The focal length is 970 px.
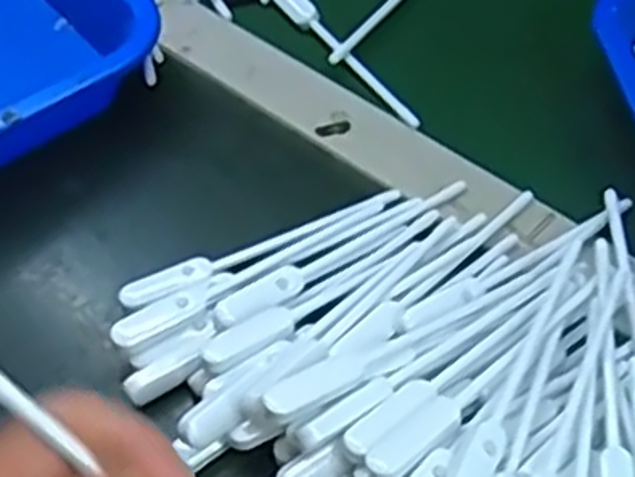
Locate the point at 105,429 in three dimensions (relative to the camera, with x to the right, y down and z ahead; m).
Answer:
(-0.052, 0.047, 0.238)

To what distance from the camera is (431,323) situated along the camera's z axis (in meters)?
0.402

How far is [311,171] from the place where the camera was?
19.60 inches

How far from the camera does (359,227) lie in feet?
1.499

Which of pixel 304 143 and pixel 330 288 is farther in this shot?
pixel 304 143

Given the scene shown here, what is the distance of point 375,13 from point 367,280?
19.5cm

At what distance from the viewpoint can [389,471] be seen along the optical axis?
348 millimetres

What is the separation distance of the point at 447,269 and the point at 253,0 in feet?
0.767

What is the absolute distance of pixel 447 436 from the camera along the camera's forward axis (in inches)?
14.17

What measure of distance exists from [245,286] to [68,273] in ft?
0.302

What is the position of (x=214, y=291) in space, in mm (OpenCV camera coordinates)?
(-45, 24, 430)

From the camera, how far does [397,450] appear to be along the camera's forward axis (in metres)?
0.354

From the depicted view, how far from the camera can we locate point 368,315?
1.350 feet

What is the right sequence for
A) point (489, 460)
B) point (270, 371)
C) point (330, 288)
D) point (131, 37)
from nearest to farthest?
point (489, 460) → point (270, 371) → point (330, 288) → point (131, 37)

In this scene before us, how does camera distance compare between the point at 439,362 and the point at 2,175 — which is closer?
the point at 439,362

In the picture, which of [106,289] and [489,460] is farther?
[106,289]

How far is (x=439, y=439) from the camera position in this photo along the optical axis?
35.8 cm

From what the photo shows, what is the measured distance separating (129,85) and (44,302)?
0.458ft

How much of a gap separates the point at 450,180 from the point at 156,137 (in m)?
0.157

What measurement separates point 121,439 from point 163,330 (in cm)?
18.2

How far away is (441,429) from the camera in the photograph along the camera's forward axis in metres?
0.361

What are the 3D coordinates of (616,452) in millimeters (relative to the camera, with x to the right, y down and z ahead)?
(111, 79, 350)

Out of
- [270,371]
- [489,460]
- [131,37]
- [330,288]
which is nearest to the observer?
[489,460]
